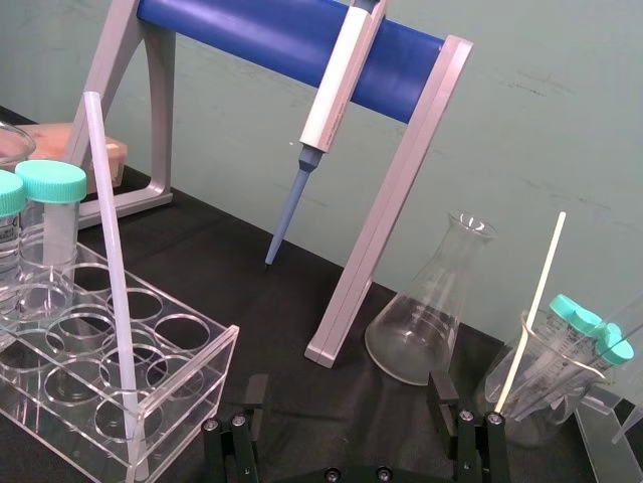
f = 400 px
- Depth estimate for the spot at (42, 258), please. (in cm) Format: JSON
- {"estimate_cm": 23.2}
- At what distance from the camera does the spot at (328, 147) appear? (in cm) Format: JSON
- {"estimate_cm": 30.2}
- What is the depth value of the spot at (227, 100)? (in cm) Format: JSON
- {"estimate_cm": 76.8}
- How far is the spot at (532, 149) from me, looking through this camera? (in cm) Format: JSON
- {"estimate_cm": 62.0}
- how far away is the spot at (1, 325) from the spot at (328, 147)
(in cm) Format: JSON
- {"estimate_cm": 22.6}
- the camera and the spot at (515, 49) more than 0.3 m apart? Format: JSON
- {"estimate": true}
